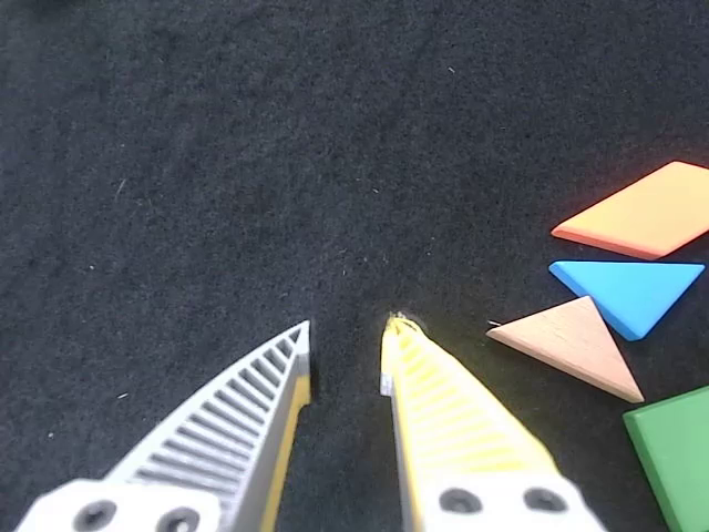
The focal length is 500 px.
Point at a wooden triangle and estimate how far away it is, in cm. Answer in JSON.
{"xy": [571, 345], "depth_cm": 15.0}
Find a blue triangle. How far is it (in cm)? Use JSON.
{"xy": [632, 290], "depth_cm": 15.5}
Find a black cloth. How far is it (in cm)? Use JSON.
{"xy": [223, 166], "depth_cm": 17.7}
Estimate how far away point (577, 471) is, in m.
0.148
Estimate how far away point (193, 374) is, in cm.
15.8
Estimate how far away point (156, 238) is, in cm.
17.0
